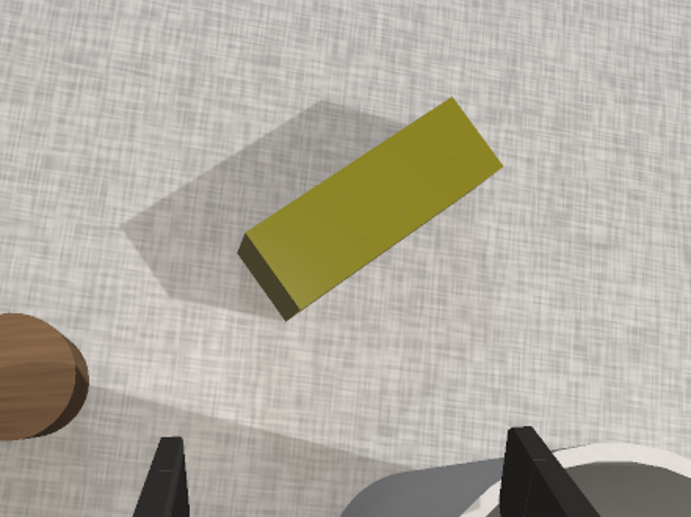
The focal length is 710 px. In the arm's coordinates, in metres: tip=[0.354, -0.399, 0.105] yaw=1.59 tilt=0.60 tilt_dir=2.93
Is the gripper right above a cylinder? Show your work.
Cylinder: pixel (14, 378)
Spot straight below the gripper: (260, 446)
Gap right in the image ≈ -0.066 m
Gap up in the image ≈ 0.020 m
Image right, in the arm's axes = (cos(yaw), sin(yaw)) = (cos(1.59), sin(1.59)) = (-0.019, 1.000)
Image up, in the arm's axes = (-sin(yaw), cos(yaw)) = (-1.000, -0.019)
Move = gap right * image right + gap up * image up = -0.066 * (-0.019, 1.000) + 0.020 * (-1.000, -0.019) = (-0.019, -0.066) m
New position = tip + move = (0.354, -0.399) + (-0.019, -0.066) = (0.335, -0.465) m
Length of the move = sqrt((-0.019)^2 + (-0.066)^2) = 0.069 m
Lined up (within 0.02 m)? 0.069 >= 0.02, so no
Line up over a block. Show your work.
Block: pixel (367, 207)
Spot straight below the gripper: (260, 446)
Gap right in the image ≈ 0.029 m
Gap up in the image ≈ 0.068 m
Image right, in the arm's axes = (cos(yaw), sin(yaw)) = (cos(1.59), sin(1.59)) = (-0.019, 1.000)
Image up, in the arm's axes = (-sin(yaw), cos(yaw)) = (-1.000, -0.019)
Move = gap right * image right + gap up * image up = 0.029 * (-0.019, 1.000) + 0.068 * (-1.000, -0.019) = (-0.069, 0.028) m
New position = tip + move = (0.354, -0.399) + (-0.069, 0.028) = (0.285, -0.371) m
Length of the move = sqrt((-0.069)^2 + 0.028^2) = 0.074 m
Lined up before moving (within 0.02 m)? 0.074 >= 0.02, so no
